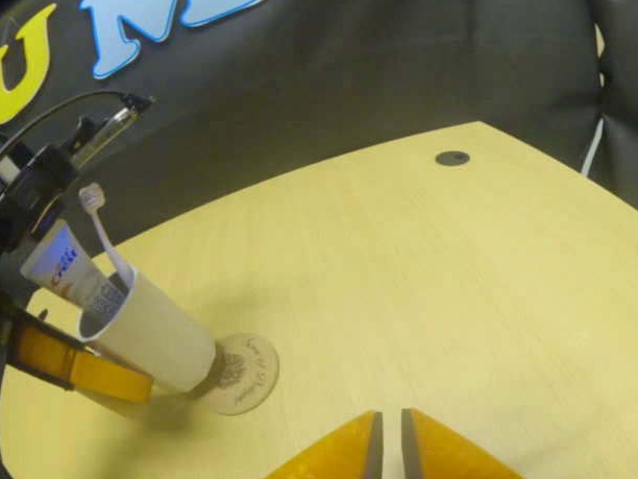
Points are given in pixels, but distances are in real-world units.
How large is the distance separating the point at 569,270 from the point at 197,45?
2.050 ft

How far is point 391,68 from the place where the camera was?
50.6cm

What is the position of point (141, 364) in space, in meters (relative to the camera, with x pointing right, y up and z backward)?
(-0.143, -0.101, -0.216)

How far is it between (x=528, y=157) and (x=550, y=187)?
4.01 inches

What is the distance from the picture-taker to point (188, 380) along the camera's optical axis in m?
0.243

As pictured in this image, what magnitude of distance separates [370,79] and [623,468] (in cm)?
65.1

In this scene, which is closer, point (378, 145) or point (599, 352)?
point (599, 352)

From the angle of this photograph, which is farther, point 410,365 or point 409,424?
point 410,365

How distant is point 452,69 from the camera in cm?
50.8

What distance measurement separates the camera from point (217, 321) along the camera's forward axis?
13.31 inches

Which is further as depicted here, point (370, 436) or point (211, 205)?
point (211, 205)

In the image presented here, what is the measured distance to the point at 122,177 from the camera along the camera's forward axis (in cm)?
55.6

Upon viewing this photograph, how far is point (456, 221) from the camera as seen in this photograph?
0.348m

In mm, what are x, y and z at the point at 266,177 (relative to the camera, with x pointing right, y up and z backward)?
(-100, 129, -610)

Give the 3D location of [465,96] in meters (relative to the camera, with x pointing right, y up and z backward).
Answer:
(0.258, 0.318, -0.542)

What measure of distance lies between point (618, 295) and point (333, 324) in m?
0.261

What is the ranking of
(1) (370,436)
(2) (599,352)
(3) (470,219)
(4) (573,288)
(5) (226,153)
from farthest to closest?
(5) (226,153) → (3) (470,219) → (4) (573,288) → (2) (599,352) → (1) (370,436)

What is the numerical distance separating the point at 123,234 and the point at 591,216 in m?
0.796

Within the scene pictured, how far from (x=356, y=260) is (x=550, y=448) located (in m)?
0.267

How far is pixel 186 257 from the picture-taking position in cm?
47.6

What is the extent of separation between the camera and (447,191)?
0.401m

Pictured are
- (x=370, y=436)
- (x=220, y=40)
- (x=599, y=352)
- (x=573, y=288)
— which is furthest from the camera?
(x=220, y=40)

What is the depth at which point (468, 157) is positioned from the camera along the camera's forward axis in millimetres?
464
